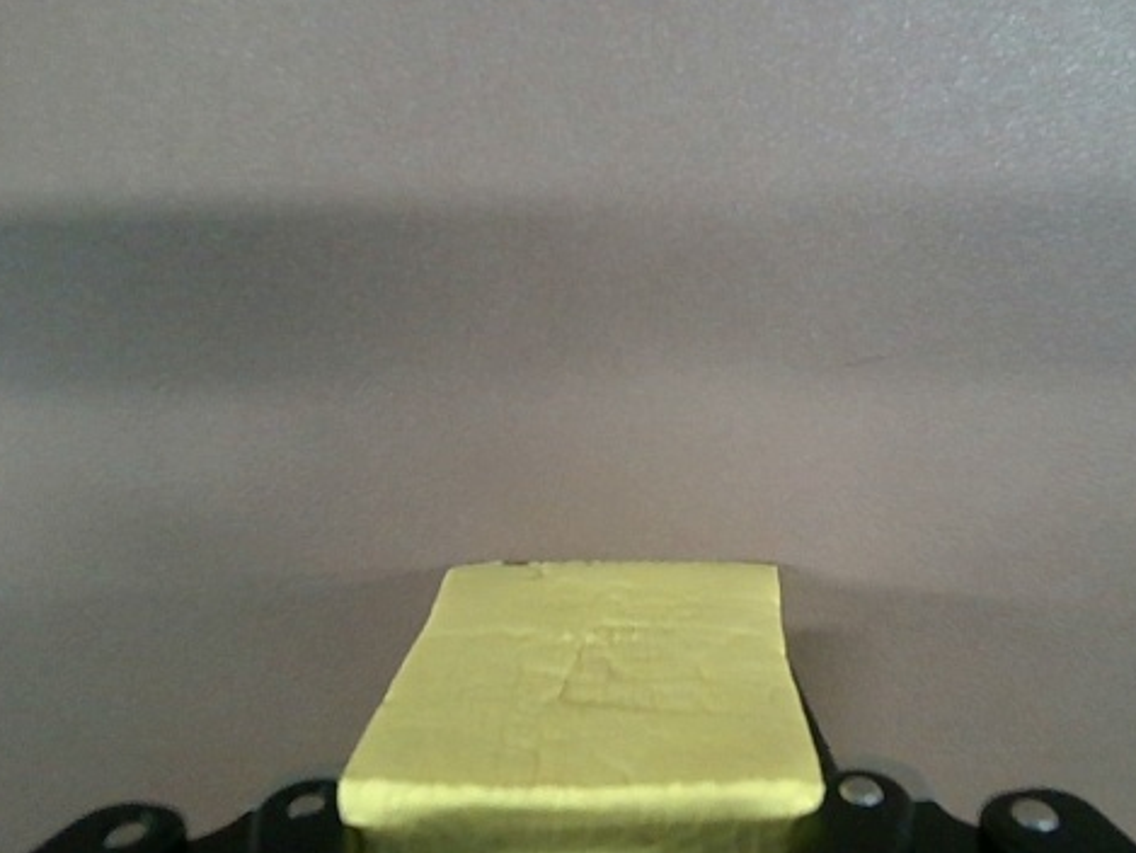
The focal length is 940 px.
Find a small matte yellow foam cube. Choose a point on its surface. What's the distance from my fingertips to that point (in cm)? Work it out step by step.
Where the fingertips would meet: pixel (607, 701), depth ≈ 16.4 cm
Small matte yellow foam cube: pixel (584, 762), depth ≈ 11.3 cm
Ahead = object depth - fingertip depth = 11.3 - 16.4 = -5.1 cm
Right of the fingertips ≈ 0.1 cm
Down from the fingertips ≈ -1.1 cm
Straight-line distance = √(ahead² + right² + down²) = √((-5.1)² + 0.1² + (-1.1)²) = 5.2 cm
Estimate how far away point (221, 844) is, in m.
0.112
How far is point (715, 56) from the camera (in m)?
0.144
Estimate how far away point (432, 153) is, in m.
0.148
